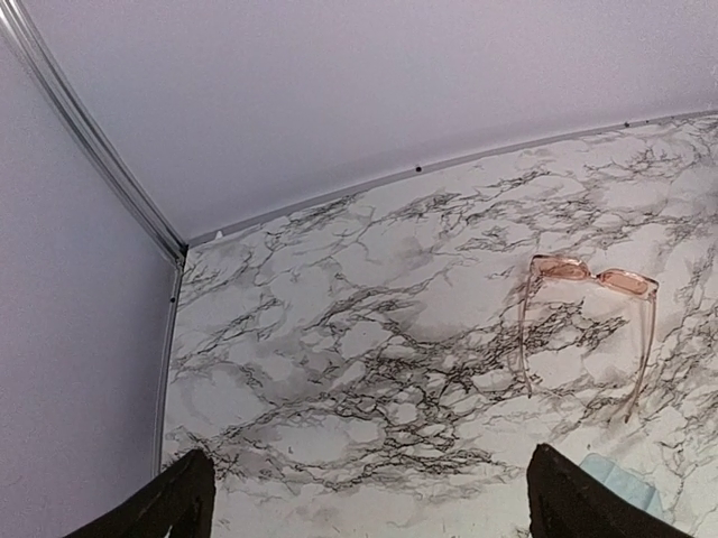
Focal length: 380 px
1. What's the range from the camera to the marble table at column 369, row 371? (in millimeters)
383 millimeters
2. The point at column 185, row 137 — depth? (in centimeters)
48.2 centimeters
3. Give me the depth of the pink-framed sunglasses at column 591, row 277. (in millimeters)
378 millimeters
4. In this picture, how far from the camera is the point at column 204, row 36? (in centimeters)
38.1 centimeters
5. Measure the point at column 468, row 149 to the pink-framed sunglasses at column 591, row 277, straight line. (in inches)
11.4 inches
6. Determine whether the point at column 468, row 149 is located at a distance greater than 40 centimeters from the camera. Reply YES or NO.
YES
